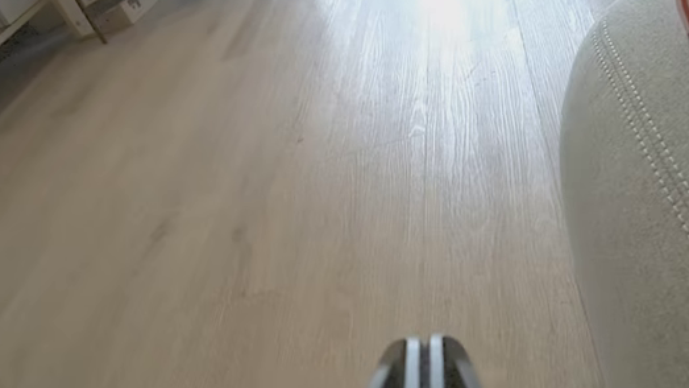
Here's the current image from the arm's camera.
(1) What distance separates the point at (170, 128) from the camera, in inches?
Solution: 58.1 in
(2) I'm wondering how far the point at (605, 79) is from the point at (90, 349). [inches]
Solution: 31.4 in
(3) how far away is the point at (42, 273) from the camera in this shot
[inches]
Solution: 46.2 in
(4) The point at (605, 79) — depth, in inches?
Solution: 15.5 in
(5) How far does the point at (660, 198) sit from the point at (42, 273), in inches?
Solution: 43.6 in
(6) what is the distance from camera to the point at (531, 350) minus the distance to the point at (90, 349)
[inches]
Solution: -12.0 in
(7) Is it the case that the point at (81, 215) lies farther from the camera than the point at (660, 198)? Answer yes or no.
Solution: yes
